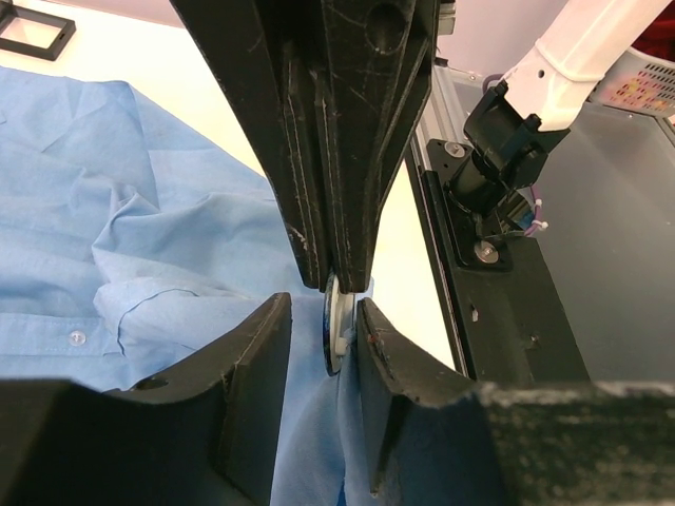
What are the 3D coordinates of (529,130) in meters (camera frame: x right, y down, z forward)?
(0.178, -0.117, 0.377)

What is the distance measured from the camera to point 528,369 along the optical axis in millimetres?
405

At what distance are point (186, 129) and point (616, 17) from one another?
396 mm

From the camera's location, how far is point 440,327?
40.8 centimetres

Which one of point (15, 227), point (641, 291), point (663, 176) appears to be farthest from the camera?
point (663, 176)

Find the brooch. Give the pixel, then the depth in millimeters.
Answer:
(335, 329), 136 millimeters

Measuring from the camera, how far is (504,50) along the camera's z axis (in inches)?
26.37

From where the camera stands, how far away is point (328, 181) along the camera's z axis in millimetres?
112

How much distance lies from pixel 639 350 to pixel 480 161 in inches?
10.95

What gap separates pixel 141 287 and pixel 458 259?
33.1 centimetres

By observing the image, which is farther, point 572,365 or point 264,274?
point 572,365

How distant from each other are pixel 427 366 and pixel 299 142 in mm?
63

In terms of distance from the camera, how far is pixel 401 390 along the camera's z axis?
0.069 meters

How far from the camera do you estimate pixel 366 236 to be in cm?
12.1

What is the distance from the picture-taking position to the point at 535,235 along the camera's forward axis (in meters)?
0.518

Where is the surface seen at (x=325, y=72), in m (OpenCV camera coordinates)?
(-0.002, -0.044, 0.097)

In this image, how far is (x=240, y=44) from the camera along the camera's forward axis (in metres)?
0.091

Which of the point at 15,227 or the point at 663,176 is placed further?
the point at 663,176
